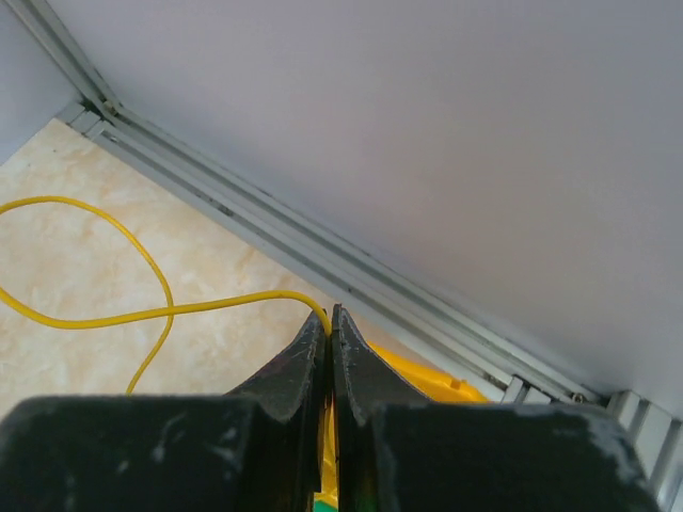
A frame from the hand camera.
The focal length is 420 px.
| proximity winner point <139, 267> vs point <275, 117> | point <275, 117> |
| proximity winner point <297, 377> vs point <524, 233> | point <297, 377> |
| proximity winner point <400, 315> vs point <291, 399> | point <291, 399> |
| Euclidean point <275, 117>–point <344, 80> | 0.107 m |
